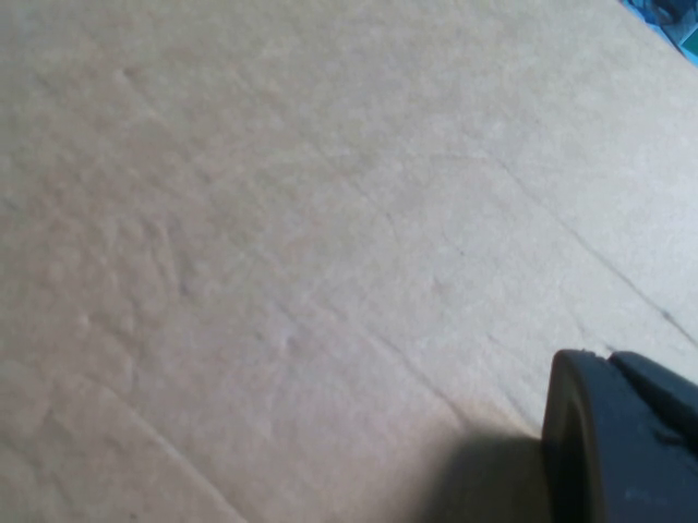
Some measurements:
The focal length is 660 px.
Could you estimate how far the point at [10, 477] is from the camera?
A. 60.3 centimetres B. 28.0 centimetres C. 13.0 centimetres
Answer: C
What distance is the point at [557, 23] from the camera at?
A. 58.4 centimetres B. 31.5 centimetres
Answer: B
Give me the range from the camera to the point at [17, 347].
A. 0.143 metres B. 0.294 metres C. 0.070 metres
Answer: A
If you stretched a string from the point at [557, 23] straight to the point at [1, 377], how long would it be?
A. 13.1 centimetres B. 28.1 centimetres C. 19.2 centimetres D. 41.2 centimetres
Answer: B
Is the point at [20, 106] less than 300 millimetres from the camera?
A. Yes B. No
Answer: A
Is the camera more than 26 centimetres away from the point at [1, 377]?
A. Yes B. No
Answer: B
